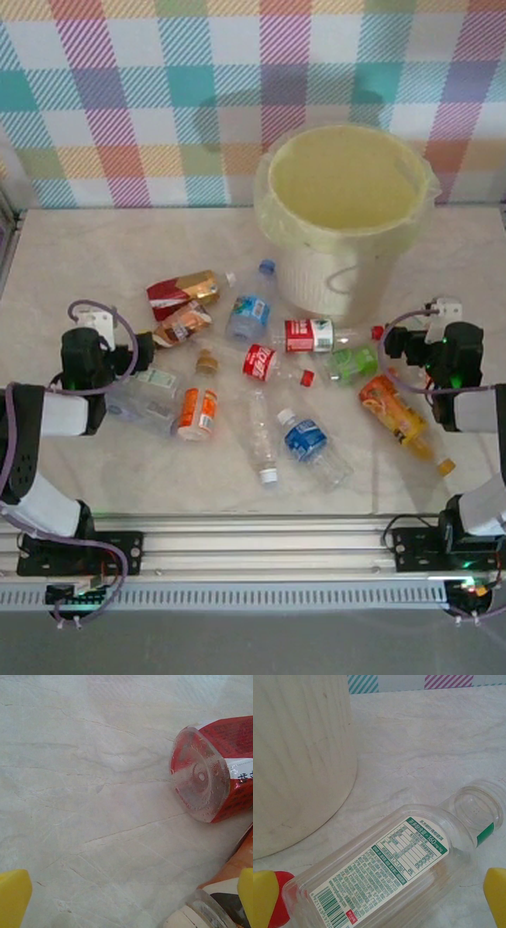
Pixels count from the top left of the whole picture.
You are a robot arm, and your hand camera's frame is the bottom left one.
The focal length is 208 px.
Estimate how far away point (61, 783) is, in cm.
18.6
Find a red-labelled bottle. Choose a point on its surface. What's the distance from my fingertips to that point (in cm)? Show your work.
Where the fingertips would meet: pixel (134, 880), depth ≈ 9.3 cm
Red-labelled bottle: pixel (241, 770), depth ≈ 12.3 cm
Ahead = object depth − fingertip depth = 12.3 − 9.3 = 3.0 cm
Right of the fingertips ≈ 6.4 cm
Down from the fingertips ≈ -5.4 cm
Total distance = √(ahead² + right² + down²) = √(3.0² + 6.4² + (-5.4)²) = 8.9 cm
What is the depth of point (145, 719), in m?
0.254
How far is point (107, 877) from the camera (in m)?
0.141
